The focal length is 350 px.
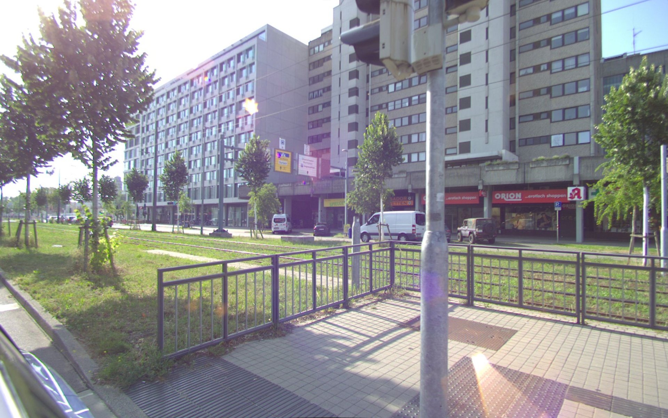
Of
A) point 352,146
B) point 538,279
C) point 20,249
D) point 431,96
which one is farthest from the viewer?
point 352,146

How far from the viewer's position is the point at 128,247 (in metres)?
16.9

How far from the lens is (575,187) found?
1294 inches

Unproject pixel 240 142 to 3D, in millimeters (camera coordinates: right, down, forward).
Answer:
(-15609, -11208, 61044)

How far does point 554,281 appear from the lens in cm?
845

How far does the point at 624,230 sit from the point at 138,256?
37.5 metres

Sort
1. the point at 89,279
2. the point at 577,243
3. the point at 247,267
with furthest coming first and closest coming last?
the point at 577,243 → the point at 247,267 → the point at 89,279

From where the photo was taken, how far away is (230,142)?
6309 centimetres

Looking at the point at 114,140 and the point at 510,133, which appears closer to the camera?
the point at 114,140

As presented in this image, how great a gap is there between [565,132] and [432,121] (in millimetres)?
45224

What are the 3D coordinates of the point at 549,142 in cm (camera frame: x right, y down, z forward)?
(2517, -727, 3957)

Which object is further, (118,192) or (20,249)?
(118,192)

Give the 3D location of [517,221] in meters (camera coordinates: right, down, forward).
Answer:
(19.60, 1.40, 36.12)

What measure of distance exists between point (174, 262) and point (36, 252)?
7235 mm

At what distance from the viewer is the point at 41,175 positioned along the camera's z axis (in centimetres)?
1534

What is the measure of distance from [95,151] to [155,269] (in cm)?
318

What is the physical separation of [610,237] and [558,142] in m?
12.4

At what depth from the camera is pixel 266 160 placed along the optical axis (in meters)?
28.3

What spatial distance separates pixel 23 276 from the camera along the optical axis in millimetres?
7851

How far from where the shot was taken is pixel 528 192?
3054 centimetres

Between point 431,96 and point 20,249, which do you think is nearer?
point 431,96

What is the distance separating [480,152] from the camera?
42201 mm

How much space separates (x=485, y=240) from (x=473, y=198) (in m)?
7.82
